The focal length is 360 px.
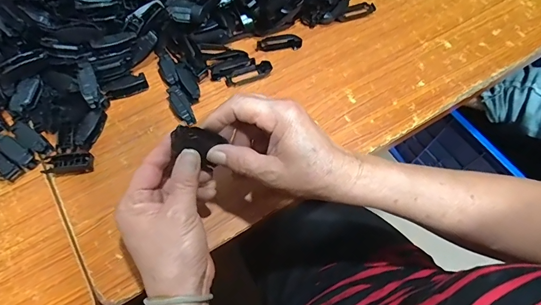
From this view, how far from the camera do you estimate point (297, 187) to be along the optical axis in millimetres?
287

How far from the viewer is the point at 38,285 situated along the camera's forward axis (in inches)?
13.19

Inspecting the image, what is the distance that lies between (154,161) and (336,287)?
0.23m

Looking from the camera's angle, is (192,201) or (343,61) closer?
(192,201)

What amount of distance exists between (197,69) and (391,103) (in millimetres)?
235

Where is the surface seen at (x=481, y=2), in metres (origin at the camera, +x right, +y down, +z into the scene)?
(0.292, -0.207, 0.497)

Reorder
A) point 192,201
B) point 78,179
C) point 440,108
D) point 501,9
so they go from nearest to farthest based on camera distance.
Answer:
point 192,201 → point 78,179 → point 440,108 → point 501,9

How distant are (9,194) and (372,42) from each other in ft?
1.49

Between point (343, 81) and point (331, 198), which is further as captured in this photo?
point (343, 81)

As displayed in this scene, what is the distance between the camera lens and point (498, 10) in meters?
0.49

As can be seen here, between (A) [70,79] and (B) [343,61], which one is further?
(B) [343,61]

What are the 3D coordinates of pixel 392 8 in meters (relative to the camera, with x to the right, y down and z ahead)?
(0.167, -0.196, 0.490)

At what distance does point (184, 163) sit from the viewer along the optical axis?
297 mm

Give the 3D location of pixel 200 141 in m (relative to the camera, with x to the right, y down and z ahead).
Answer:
(-0.060, -0.009, 0.307)

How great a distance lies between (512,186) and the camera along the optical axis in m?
0.31

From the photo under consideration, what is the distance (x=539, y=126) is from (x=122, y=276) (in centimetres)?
72.3

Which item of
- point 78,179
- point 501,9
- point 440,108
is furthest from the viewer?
point 501,9

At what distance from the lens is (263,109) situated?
0.28 m

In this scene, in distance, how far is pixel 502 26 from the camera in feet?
1.56

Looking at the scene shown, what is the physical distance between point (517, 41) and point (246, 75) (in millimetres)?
356

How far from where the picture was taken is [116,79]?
41.2 centimetres

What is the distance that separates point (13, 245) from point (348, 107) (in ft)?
1.24

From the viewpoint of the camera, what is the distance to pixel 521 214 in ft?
0.96
